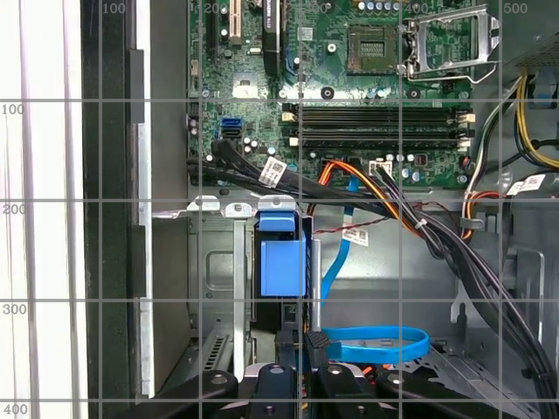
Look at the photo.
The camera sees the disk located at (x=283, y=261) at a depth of 17 cm.
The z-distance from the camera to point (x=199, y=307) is 32 cm.
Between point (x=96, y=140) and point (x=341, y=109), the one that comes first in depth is point (x=96, y=140).
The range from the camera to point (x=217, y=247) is 32 cm.
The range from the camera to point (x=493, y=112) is 30 cm.
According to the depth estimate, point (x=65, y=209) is 32 cm from the camera.
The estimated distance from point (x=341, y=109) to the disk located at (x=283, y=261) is 18 cm.
